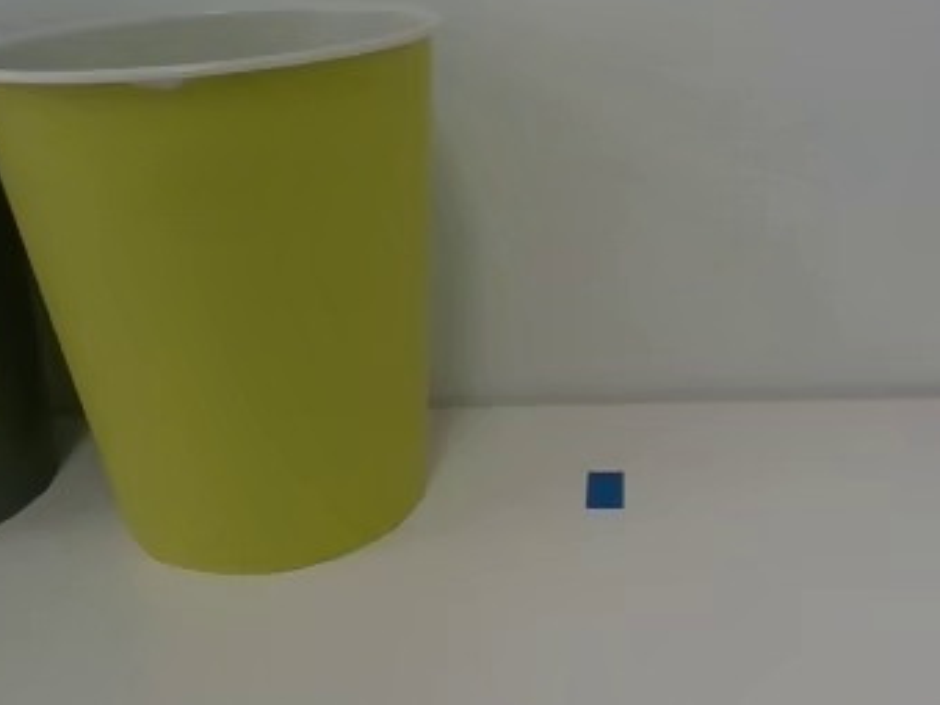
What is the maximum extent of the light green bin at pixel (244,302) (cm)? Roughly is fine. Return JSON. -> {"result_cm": 28}
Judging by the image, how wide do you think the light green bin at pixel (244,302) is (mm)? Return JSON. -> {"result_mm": 165}
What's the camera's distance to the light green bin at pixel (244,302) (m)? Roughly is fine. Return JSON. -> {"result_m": 0.43}
